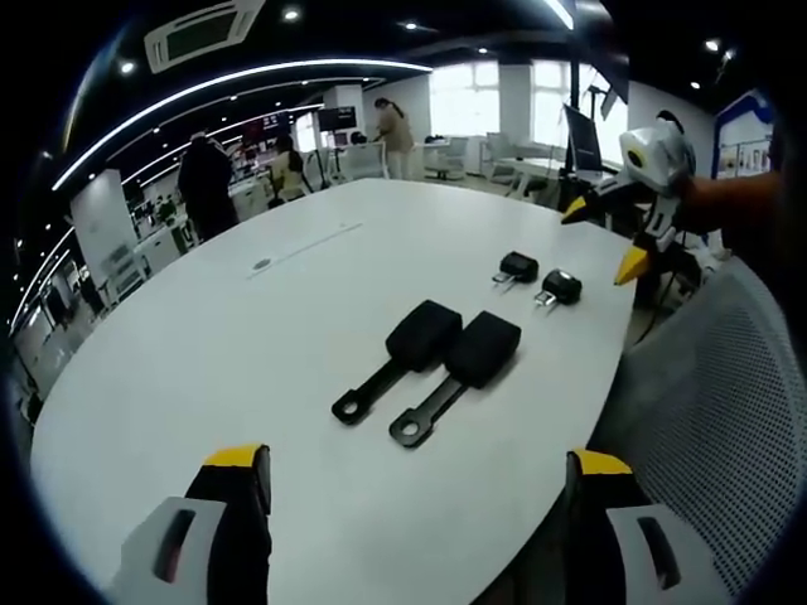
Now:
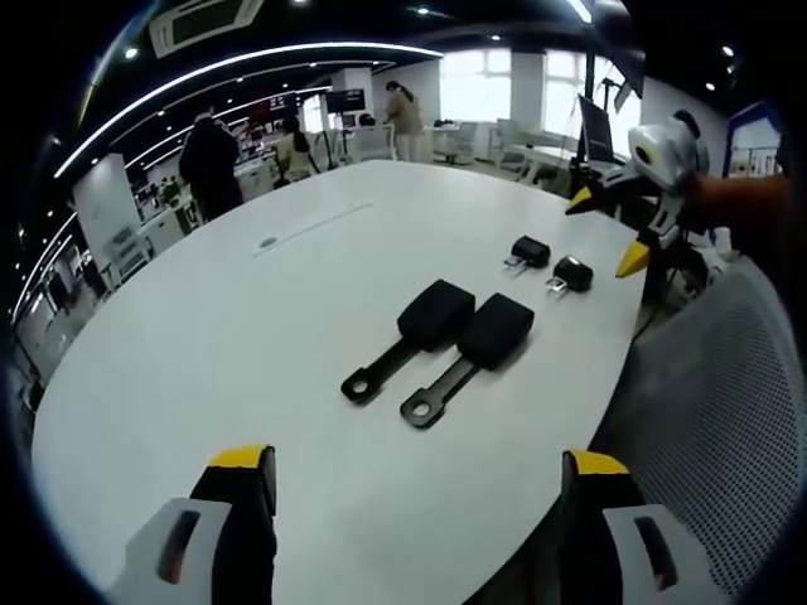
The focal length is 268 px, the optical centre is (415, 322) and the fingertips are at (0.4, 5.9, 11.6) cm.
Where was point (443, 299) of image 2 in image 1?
[430, 319]
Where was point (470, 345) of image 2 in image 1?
[458, 365]
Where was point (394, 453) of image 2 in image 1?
[385, 471]
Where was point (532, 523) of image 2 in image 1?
[529, 530]
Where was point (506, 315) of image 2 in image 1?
[493, 333]
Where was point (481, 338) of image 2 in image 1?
[468, 357]
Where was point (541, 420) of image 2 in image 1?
[531, 435]
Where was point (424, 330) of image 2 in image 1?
[411, 351]
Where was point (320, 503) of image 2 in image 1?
[315, 518]
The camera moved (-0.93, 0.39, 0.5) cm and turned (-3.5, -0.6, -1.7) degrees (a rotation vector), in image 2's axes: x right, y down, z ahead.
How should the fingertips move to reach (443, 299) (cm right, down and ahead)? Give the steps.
In image 1: (430, 319)
Lens distortion: small
Without the rotation = (430, 319) rotated by (3.5, 0.6, 1.7) degrees = (433, 303)
Shift in x = 433 − 443 = -10 px
Pixels from centre = 433 − 415 = 18 px
Depth = (focal length × move right − pixels from centre × move ahead) / shift = (268 × (-0.93) − 18 × 0.5) / (-10) = (-249.24 − 9) / (-10) = -258.24 / (-10) = 25.8 cm
Right of the camera = (x − centre x) × depth / focal length = (443 − 415) × 25.8 / 268 = 2.7 cm
Down from the camera = (y − centre y) × depth / focal length = (299 − 322) × 25.8 / 268 = -2.2 cm
Offset = (right, down, depth) − fingertips = (2.7, -2.2, 25.8) − (0.4, 5.9, 11.6) = (2.3, -8.1, 14.2) cm
Between the fingers? no
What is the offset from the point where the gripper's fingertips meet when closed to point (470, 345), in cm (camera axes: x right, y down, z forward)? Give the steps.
In image 1: (458, 365)
Lens distortion: too large to triangulate
Estimated depth ≈ 23.7 cm
Right of the camera ≈ 5.0 cm
Down from the camera ≈ 2.1 cm
Offset = (right, down, depth) − fingertips = (5.0, 2.1, 23.7) − (0.4, 5.9, 11.6) = (4.6, -3.8, 12.1) cm
Between the fingers? no
